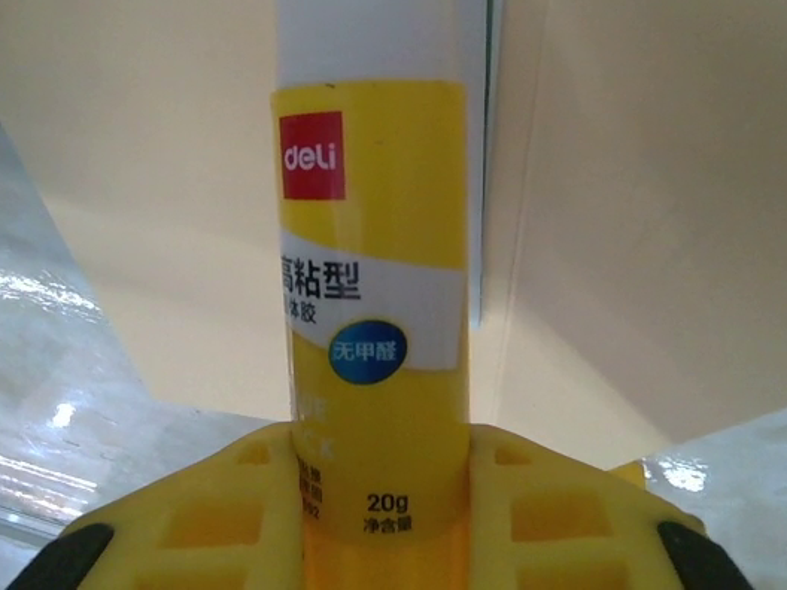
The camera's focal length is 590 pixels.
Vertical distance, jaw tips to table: 0.04m
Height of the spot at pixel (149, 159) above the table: 0.00m
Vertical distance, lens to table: 0.09m
